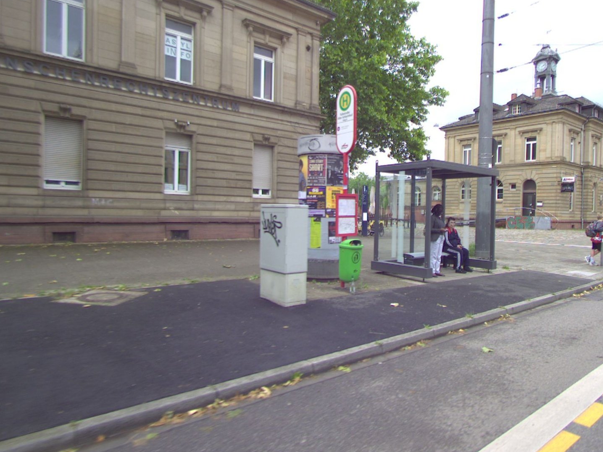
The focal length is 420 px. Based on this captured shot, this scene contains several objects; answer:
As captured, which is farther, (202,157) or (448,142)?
(448,142)

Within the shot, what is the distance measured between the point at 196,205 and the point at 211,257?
4.80 m

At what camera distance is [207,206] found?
1565 centimetres

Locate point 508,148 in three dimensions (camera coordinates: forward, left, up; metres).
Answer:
(38.65, -19.93, 7.21)

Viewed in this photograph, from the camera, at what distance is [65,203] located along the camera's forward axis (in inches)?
515

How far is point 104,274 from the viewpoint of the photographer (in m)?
8.48

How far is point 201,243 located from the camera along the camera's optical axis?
14154 millimetres

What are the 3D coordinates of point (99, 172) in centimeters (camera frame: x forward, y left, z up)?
(1357, 631, 163)

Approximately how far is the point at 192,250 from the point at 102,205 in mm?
3494

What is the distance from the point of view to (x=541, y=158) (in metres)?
36.1

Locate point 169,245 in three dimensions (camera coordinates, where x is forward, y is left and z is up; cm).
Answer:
(1335, 409, -59)

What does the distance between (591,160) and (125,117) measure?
40469mm

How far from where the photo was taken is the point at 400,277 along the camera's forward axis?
8847mm

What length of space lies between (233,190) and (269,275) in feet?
33.3

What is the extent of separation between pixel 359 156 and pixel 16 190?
2609 centimetres

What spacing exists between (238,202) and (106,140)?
16.3 feet

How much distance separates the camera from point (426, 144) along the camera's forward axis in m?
27.3

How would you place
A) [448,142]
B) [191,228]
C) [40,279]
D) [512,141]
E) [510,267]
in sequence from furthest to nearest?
1. [448,142]
2. [512,141]
3. [191,228]
4. [510,267]
5. [40,279]

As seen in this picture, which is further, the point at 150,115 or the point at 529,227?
the point at 529,227

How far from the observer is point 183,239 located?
1515cm

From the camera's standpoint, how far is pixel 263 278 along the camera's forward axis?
6666 mm

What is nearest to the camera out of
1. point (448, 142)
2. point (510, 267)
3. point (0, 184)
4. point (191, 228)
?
point (510, 267)
